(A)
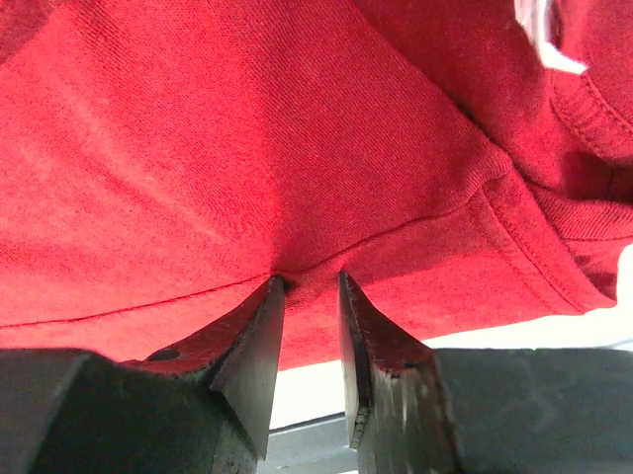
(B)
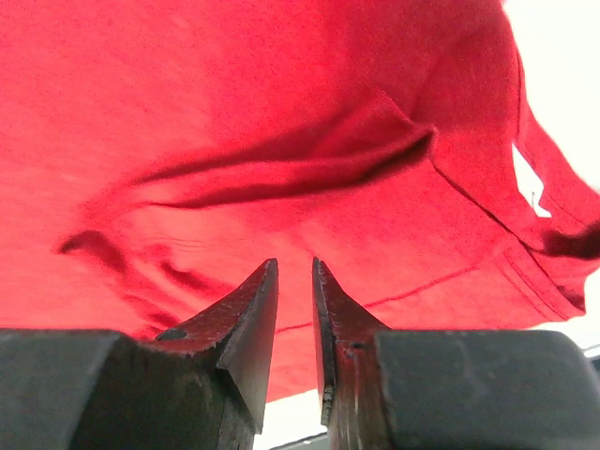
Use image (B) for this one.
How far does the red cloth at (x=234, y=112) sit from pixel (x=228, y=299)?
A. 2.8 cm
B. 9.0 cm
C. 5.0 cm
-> B.
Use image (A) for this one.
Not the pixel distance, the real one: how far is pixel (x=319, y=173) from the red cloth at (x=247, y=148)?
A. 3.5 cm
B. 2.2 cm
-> B.
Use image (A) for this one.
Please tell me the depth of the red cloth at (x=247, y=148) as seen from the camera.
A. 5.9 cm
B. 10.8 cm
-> B.
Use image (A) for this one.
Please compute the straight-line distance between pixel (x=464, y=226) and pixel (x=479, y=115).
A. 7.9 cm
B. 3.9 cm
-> B.
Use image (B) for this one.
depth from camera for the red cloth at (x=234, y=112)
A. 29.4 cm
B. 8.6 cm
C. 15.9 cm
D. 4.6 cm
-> C.
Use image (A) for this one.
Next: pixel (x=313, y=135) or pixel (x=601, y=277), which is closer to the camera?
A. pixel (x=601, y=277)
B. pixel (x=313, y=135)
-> B.
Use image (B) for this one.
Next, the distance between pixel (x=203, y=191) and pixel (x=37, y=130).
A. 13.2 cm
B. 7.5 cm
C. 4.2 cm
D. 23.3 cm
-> B.
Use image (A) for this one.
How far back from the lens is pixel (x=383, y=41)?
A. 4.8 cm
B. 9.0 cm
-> B.
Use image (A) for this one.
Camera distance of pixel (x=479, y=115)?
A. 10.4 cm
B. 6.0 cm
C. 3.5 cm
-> A.
